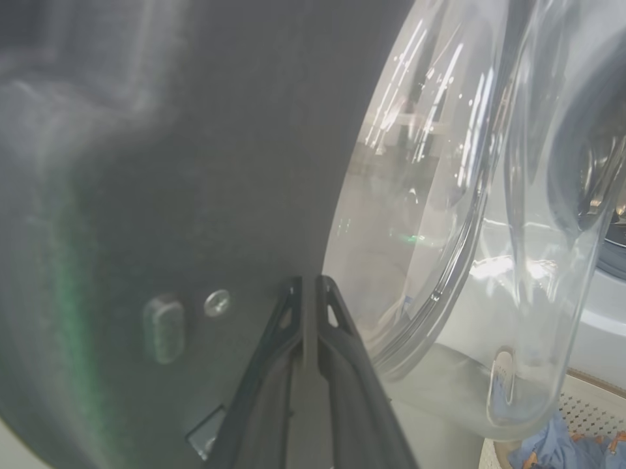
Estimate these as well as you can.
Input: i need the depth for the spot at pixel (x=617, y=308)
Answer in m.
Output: 0.422 meters
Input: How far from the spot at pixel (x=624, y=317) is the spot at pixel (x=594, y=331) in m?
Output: 0.043 meters
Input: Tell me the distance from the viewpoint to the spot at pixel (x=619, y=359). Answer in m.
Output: 0.440 meters
